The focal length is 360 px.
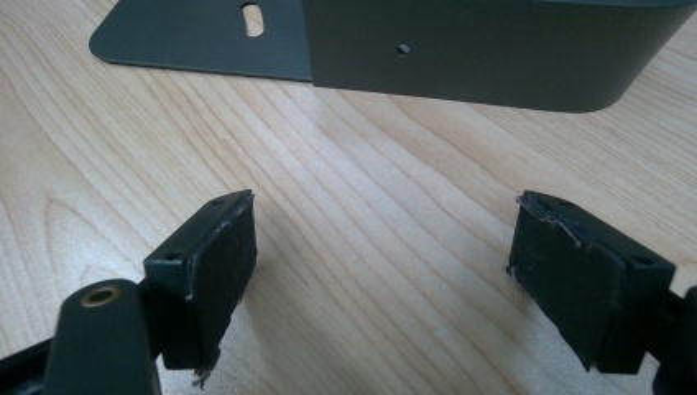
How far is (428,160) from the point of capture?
4.77 inches

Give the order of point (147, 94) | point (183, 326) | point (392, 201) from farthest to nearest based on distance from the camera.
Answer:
point (147, 94), point (392, 201), point (183, 326)

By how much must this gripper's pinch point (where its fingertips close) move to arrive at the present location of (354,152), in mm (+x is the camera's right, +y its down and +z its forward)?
(-7, -22, 11)

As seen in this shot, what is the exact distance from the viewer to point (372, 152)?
123 mm

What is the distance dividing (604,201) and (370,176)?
7.4 centimetres

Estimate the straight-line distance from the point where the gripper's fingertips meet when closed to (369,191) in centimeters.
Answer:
0.9

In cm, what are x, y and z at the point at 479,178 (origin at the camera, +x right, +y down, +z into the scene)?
(4.3, -0.6, 11.7)

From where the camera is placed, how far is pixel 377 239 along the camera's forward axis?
0.108 m

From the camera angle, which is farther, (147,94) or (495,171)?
(147,94)

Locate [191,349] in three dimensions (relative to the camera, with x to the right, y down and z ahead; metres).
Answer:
(-0.029, 0.028, 0.066)

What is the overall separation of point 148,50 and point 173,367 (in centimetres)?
13.6

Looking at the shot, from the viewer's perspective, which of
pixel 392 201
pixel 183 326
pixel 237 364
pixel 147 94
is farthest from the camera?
pixel 147 94

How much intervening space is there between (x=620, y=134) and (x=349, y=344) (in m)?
0.117

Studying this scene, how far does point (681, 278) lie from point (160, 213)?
0.156 metres

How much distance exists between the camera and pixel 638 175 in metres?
0.116

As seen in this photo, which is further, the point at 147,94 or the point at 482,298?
the point at 147,94

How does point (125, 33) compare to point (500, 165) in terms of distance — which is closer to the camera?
point (500, 165)

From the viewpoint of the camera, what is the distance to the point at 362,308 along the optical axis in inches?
3.87

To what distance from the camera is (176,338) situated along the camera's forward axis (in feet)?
0.214

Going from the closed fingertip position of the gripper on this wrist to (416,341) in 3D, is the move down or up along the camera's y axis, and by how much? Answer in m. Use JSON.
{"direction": "down", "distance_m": 0.032}

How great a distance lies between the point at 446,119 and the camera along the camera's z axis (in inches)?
5.10

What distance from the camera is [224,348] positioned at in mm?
95

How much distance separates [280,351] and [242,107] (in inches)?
3.45

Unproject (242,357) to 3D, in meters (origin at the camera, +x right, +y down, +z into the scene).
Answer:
(-0.028, 0.042, 0.093)

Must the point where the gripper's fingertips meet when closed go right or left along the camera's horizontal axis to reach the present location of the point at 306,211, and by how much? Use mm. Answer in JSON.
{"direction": "left", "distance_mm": 22}

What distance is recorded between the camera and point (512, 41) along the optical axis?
11.0cm

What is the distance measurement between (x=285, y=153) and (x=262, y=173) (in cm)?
1.1
